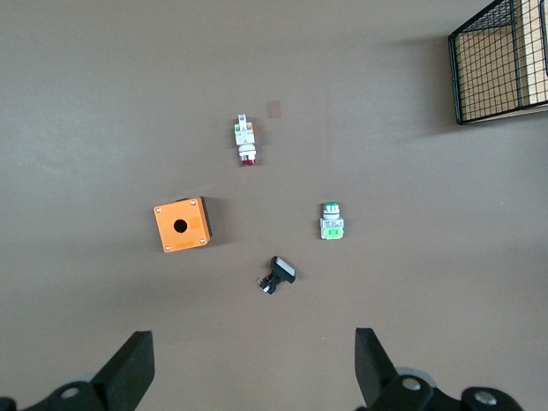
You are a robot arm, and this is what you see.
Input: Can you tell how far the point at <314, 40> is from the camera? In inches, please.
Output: 23.2 inches
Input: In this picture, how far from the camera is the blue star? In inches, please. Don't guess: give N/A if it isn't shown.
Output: N/A
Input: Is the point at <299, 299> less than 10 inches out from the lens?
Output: no
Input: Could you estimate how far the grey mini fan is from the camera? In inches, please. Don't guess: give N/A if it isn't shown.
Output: N/A
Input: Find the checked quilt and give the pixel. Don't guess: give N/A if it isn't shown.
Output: N/A
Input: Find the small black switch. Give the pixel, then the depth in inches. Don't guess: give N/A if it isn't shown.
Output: <277, 275>, 23.8 inches
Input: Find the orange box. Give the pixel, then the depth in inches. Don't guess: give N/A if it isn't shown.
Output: <180, 224>, 22.0 inches
